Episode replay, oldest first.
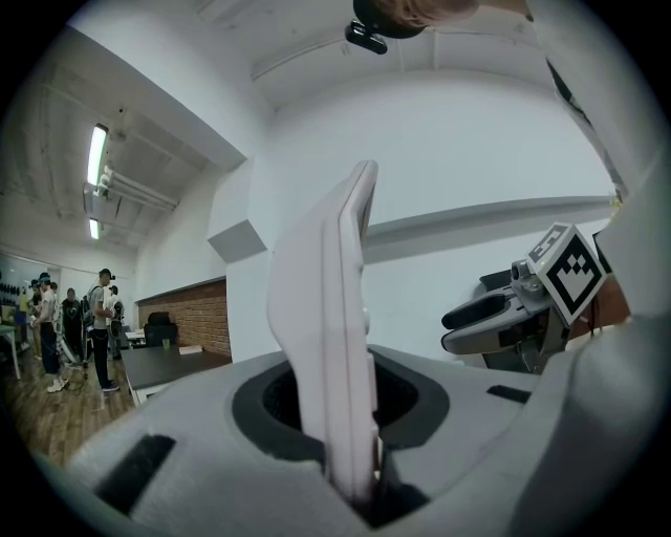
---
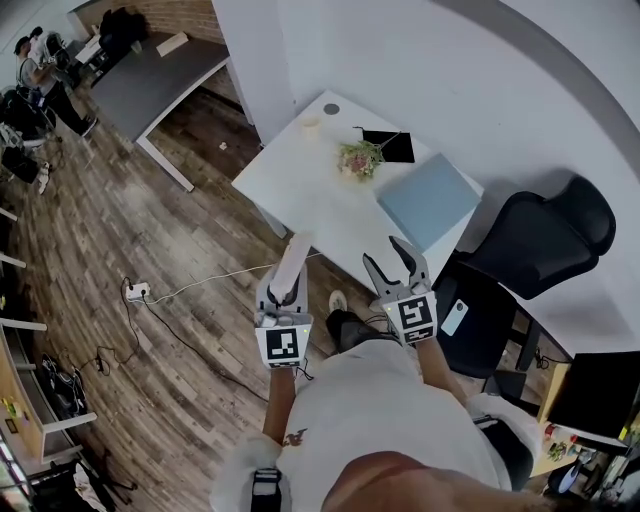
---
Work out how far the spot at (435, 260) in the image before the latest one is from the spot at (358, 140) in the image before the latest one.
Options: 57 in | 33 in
33 in
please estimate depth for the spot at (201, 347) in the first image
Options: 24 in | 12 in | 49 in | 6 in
49 in
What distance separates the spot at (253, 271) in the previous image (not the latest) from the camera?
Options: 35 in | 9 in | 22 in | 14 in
35 in
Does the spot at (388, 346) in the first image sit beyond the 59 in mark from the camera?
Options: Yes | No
No
